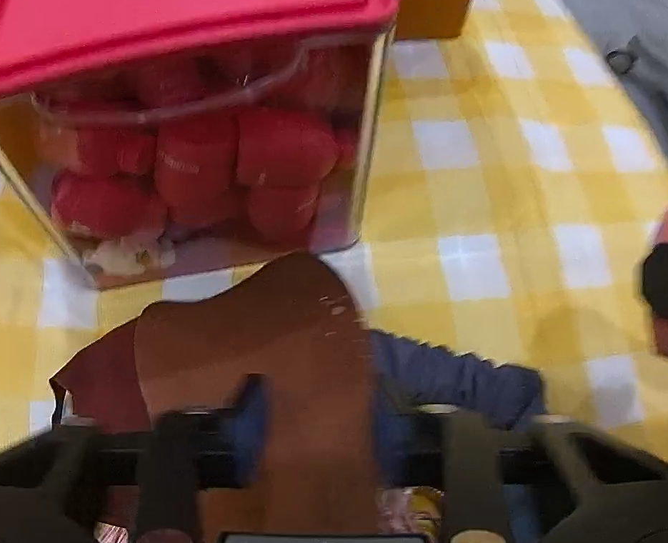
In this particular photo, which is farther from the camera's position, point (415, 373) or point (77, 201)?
point (415, 373)

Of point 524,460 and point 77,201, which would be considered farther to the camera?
point 77,201

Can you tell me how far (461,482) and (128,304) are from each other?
0.164m

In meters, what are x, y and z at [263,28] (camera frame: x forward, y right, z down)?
(0.111, -0.016, -0.055)

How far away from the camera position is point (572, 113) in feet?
0.851

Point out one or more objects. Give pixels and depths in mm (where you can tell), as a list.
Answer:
- maroon cloth (100,392): 170 mm
- brown cloth (300,356)
- yellow checked table (521,156): 243 mm
- navy cloth (464,385): 183 mm

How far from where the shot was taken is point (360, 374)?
13.7cm

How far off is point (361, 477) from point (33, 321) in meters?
0.150

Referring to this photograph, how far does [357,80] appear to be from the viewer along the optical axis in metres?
0.138

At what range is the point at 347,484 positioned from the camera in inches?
4.97

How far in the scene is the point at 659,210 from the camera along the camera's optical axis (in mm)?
238

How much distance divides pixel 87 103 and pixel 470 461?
0.116 meters

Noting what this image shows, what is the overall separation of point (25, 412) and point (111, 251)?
74mm

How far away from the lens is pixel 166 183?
159mm

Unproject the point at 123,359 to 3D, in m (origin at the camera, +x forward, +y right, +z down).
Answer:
(0.174, -0.073, 0.031)

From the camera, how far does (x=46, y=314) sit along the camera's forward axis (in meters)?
0.197

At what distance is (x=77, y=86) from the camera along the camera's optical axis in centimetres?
11.2

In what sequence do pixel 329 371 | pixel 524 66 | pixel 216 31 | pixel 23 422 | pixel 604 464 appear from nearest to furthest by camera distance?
pixel 604 464
pixel 216 31
pixel 329 371
pixel 23 422
pixel 524 66
